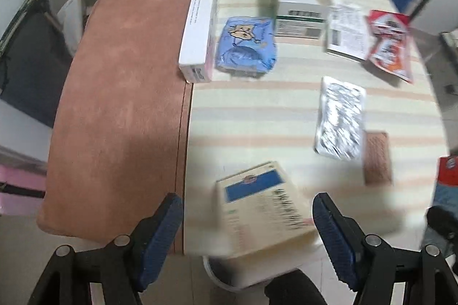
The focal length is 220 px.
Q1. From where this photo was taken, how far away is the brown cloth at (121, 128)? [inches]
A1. around 11 inches

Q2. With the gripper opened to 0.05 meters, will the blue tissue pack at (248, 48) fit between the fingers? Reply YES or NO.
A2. NO

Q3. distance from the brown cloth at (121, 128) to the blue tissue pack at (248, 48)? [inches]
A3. around 8 inches

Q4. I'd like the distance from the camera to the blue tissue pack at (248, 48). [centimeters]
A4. around 29 centimeters

